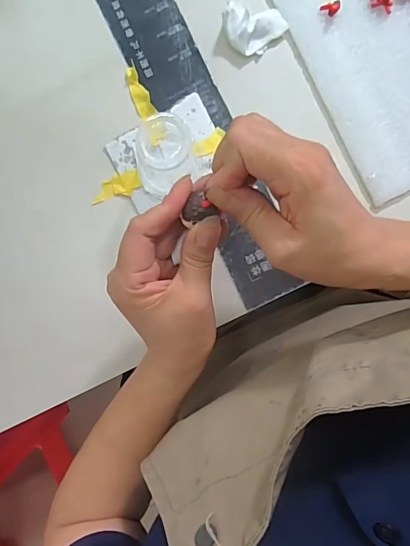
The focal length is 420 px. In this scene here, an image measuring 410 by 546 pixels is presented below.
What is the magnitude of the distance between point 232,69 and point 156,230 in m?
0.19

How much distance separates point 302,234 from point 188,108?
187 mm

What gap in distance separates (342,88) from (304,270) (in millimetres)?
199

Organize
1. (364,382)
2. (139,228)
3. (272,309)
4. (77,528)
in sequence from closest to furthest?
(364,382)
(139,228)
(77,528)
(272,309)

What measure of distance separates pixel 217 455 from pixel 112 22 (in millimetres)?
359

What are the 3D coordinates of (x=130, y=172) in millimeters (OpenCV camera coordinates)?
(-65, -85, 360)

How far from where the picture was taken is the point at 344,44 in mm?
357

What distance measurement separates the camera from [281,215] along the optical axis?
0.24 m

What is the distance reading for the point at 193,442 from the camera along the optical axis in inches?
10.60

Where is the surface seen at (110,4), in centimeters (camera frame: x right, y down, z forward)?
(-8.1, -22.9, 36.8)

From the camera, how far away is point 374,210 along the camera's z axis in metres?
0.35

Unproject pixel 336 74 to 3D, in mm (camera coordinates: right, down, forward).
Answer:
(107, -161, 357)

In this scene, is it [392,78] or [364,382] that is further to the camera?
[392,78]

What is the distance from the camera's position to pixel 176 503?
24.3cm

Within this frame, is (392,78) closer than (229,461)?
No

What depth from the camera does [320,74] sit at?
0.36m

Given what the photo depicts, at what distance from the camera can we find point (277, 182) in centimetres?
22.3

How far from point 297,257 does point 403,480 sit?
0.12 meters

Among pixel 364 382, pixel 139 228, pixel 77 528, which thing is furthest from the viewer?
pixel 77 528

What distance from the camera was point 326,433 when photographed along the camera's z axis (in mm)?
234

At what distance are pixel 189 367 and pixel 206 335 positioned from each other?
0.087 ft

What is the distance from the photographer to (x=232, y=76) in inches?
14.25

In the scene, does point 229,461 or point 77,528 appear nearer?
point 229,461
